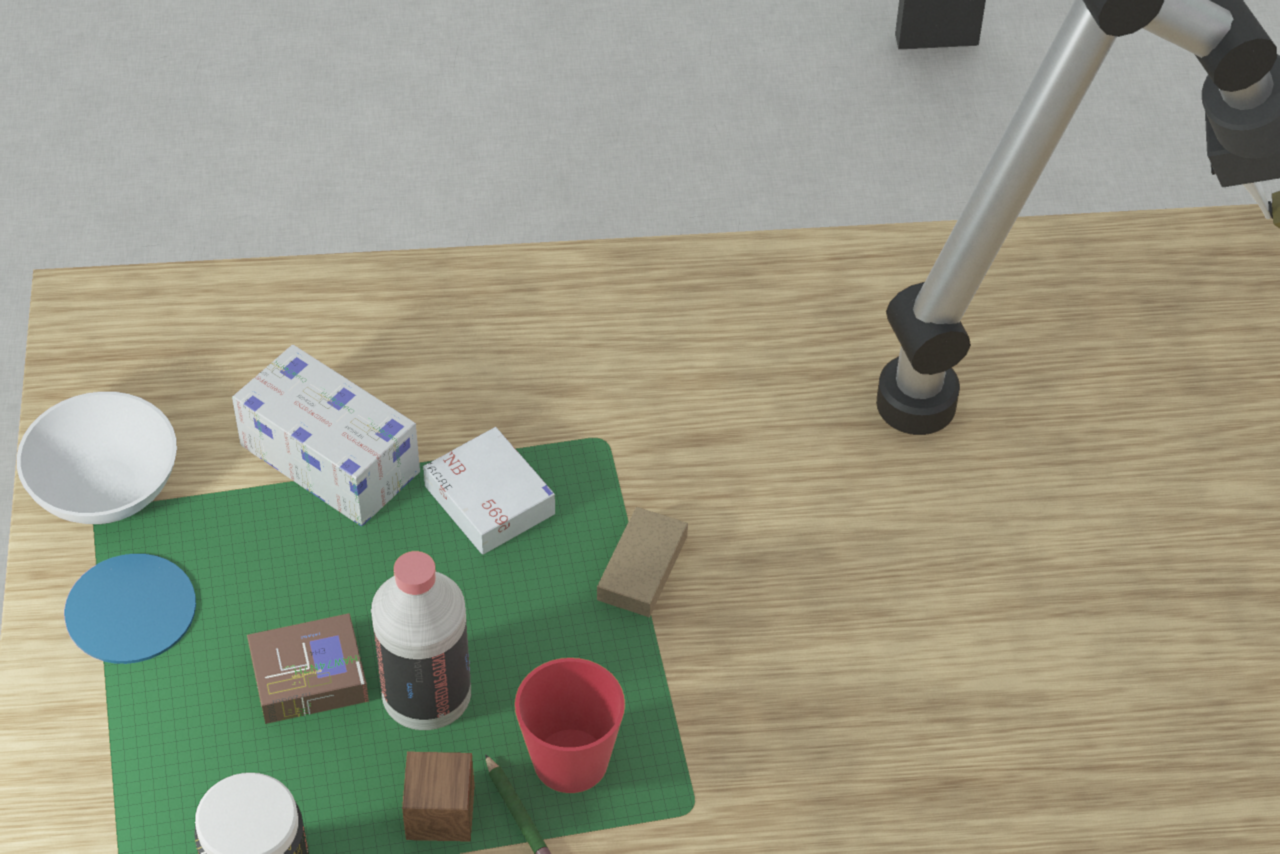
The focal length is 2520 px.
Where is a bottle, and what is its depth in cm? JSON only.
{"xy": [422, 645], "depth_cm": 186.4}
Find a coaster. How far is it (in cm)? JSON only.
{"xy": [130, 608], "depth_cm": 201.8}
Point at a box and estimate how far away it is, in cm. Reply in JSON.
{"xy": [489, 490], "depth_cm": 206.7}
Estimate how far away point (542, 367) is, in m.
2.187
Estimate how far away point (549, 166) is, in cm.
328.7
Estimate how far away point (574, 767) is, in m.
1.879
